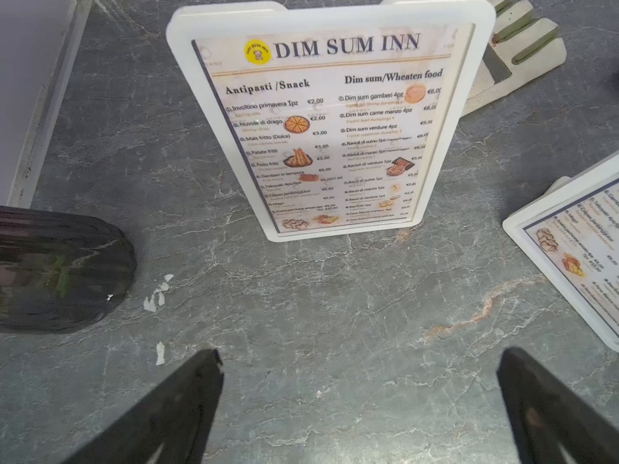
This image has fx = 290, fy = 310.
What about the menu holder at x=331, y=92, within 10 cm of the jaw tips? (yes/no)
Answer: No
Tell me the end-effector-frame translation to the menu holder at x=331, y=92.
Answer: Left 1.3 cm, up 6.4 cm and forward 12.4 cm
